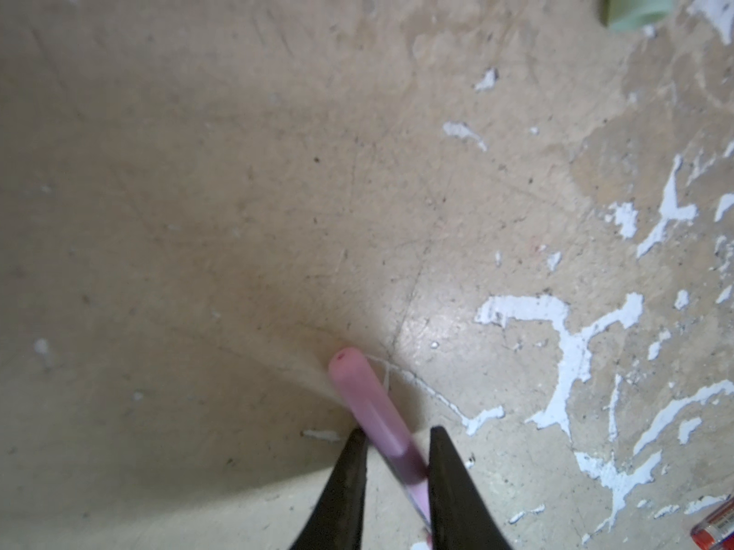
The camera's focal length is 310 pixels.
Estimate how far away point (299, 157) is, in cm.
6.9
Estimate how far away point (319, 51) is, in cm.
6.4
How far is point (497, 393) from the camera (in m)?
0.108
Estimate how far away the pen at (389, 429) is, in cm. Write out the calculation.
Real span ≈ 1.1 cm
Opposite edges: (371, 440), (404, 421)
Span in pixels = √((404 - 371)² + (440 - 421)²) = 38 px
Distance = focal length · real span / span in pixels = 310 · 1.1 / 38 = 9.0 cm
